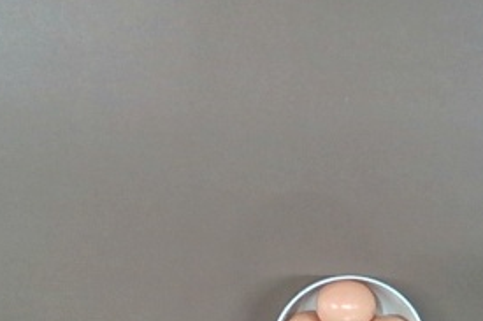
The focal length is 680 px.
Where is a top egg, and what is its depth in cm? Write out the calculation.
Position in the image: (346, 302)
Endpoints: (318, 306), (374, 306)
Size in the image = 374 - 318 = 56 px
True size ~ 4.3 cm
Distance from the camera = focal length * true size / size in the image = 680 * 4.3 / 56 = 52.2 cm
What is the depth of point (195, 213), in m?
0.56
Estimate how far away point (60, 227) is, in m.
0.56
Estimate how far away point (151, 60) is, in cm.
54.7
